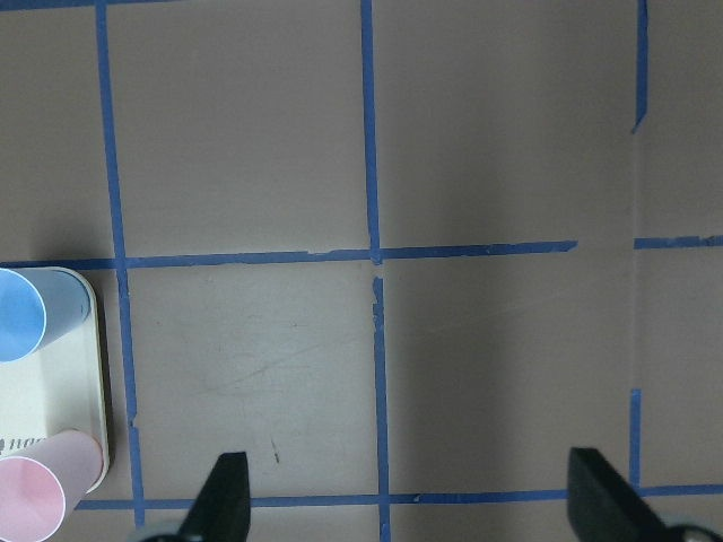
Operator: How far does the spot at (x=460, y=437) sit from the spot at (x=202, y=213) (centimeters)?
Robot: Estimated: 32 centimeters.
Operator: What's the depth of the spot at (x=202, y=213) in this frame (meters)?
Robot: That's 0.48 meters.
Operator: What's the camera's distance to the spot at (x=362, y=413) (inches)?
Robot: Roughly 20 inches from the viewpoint.
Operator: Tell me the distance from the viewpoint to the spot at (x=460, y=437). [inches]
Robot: Somewhere near 20 inches.
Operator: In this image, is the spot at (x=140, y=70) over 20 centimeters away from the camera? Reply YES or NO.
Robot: YES.
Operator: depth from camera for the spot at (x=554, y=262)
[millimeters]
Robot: Around 484 millimeters.
